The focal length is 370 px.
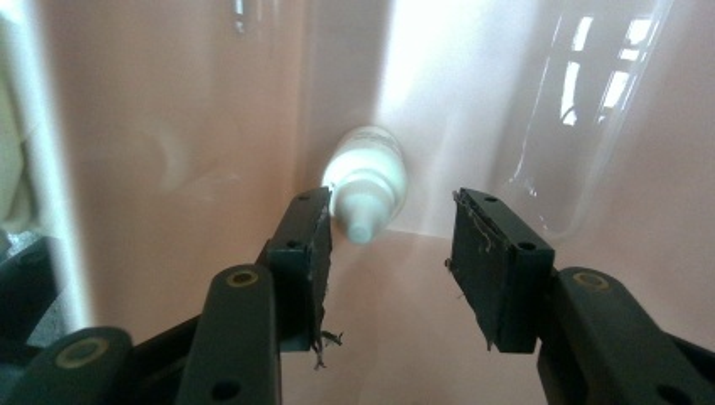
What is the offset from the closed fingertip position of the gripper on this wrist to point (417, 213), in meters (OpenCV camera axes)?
(0.022, -0.001, 0.075)

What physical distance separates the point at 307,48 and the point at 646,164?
0.163 metres

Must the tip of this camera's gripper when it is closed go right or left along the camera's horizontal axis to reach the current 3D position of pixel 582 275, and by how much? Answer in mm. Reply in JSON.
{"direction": "right", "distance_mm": 34}

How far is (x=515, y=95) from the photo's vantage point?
0.530 feet

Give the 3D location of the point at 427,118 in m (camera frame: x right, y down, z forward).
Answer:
(0.033, -0.038, 0.169)

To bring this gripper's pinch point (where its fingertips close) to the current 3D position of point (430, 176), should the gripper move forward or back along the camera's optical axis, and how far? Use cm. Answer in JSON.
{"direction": "forward", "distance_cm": 6.7}

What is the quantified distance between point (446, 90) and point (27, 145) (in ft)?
0.791

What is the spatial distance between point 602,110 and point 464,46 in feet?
0.222

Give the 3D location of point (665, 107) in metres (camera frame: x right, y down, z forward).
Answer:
(0.133, -0.041, 0.157)

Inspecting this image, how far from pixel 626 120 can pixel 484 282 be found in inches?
5.10

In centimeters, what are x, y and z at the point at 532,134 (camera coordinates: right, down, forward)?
(8.0, -3.1, 16.7)

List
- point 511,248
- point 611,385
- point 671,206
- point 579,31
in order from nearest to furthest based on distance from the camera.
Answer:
point 611,385 → point 511,248 → point 579,31 → point 671,206

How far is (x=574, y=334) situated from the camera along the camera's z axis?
0.195 feet

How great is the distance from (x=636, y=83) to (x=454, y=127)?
0.253 ft

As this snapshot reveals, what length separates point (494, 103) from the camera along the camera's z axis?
164mm

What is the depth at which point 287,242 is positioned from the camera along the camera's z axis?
78mm

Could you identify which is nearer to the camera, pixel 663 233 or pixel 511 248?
pixel 511 248

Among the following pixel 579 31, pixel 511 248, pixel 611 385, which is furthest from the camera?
pixel 579 31

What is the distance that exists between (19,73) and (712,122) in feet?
1.111

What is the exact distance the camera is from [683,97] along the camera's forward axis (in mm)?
154

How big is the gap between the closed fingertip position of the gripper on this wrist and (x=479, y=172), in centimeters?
8.4

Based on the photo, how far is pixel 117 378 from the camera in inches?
1.99

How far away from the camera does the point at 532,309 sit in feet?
0.247

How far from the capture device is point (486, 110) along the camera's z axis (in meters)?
0.165

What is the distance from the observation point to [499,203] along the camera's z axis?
0.095m

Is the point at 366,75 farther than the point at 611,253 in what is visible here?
No
